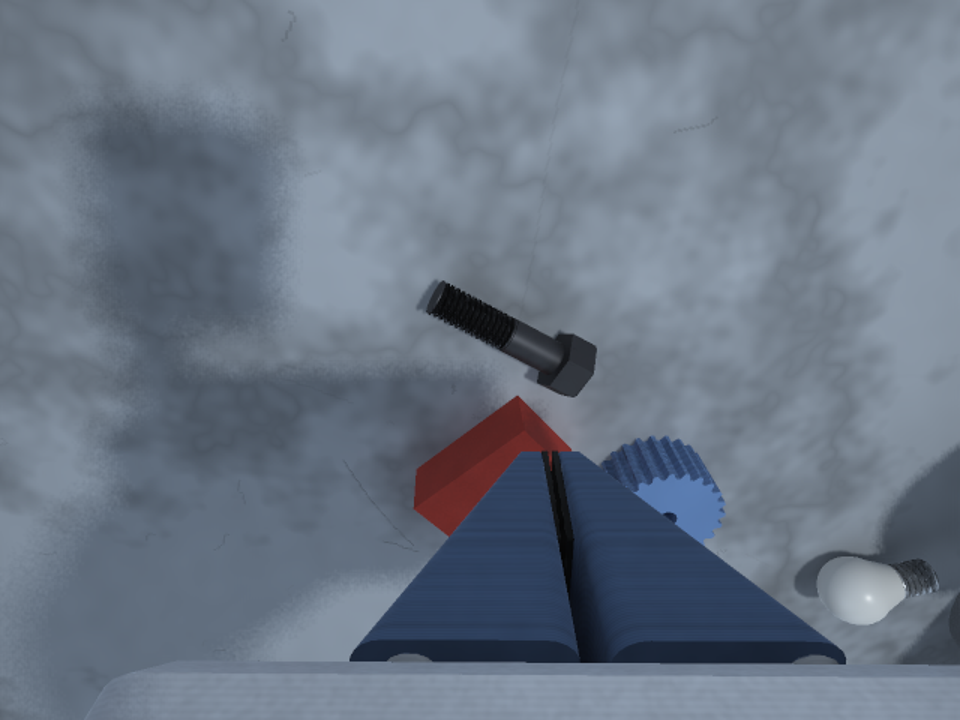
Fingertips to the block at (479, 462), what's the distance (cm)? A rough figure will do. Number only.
6
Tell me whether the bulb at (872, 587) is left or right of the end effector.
right
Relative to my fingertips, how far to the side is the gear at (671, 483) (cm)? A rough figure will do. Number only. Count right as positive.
+4
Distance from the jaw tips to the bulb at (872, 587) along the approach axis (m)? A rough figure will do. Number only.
0.06
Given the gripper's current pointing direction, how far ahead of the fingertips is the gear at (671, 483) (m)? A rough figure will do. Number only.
0.06
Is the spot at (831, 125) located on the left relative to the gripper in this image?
no
